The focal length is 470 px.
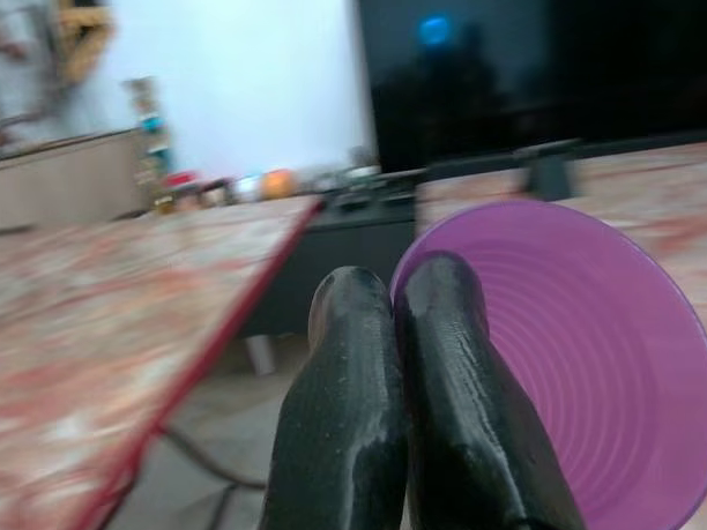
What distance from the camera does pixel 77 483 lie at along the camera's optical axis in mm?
342

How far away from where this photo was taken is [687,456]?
9.9 cm

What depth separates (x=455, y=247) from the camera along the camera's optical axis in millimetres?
126

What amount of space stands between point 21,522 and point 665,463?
1.269ft

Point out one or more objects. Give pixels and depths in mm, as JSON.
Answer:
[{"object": "purple bowl", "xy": [583, 371], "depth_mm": 128}]

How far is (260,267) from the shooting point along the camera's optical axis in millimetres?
678

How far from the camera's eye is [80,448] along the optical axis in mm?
378

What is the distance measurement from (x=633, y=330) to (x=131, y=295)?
0.671 metres

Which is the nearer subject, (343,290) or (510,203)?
(343,290)

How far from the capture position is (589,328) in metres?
0.129

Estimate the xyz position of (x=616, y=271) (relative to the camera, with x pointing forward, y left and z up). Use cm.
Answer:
(12.4, -7.0, -0.2)

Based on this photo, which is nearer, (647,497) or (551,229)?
(647,497)

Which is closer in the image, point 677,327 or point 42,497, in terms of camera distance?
point 677,327

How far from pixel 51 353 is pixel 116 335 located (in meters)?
0.072

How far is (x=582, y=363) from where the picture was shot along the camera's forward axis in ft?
0.422

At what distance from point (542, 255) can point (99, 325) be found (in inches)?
23.55

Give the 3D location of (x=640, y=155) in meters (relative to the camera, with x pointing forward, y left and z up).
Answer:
(0.865, -0.531, 0.204)

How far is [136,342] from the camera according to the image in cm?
53.0
